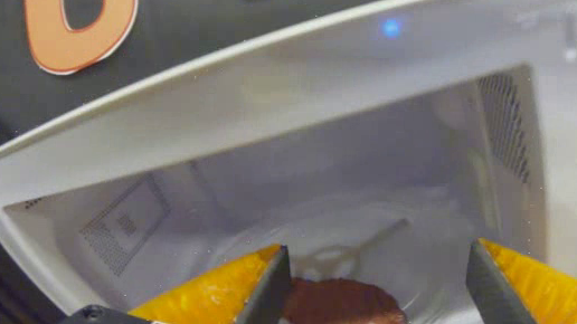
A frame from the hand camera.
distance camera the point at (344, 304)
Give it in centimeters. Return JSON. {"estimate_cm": 24.3}
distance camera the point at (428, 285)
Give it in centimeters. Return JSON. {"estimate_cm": 24.2}
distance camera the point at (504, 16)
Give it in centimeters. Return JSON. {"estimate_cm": 8.6}
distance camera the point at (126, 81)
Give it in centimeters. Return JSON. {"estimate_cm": 58.3}
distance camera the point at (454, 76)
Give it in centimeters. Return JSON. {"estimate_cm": 9.9}
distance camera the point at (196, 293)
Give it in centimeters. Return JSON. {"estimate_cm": 11.4}
